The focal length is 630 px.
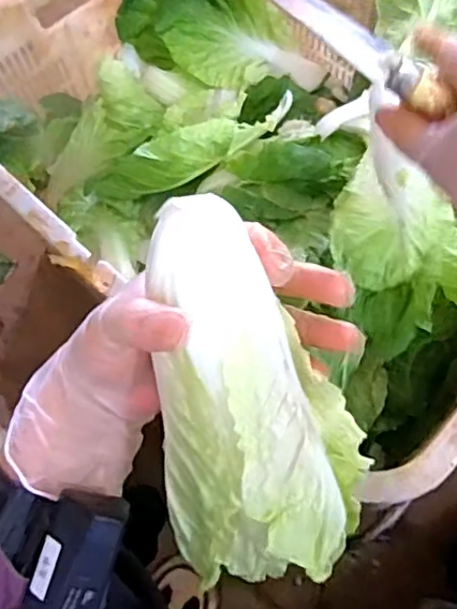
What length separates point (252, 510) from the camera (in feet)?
0.962

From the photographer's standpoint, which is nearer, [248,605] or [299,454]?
[299,454]

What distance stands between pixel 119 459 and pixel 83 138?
21.44 inches

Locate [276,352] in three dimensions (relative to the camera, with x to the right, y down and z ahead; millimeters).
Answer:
(21, 20, 282)

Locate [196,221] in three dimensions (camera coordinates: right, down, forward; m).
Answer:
(-0.014, -0.037, 0.277)

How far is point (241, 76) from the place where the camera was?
2.652 ft

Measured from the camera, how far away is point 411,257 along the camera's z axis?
525 millimetres

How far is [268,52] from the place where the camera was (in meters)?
0.836

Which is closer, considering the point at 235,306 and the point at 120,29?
the point at 235,306

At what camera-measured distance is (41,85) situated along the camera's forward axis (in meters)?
0.808

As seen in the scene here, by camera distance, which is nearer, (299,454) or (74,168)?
(299,454)

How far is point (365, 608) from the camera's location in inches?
29.07

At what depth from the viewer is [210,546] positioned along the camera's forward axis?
1.027 feet

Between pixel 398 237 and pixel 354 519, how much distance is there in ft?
0.825

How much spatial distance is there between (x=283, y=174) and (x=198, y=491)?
386 millimetres

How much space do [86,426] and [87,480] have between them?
27 millimetres

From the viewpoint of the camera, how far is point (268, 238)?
29.9 centimetres

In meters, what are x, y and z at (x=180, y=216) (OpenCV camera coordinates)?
(-0.021, -0.039, 0.275)

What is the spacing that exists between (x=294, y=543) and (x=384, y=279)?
293mm

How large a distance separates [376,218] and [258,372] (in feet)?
0.929

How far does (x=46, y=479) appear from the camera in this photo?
318 mm
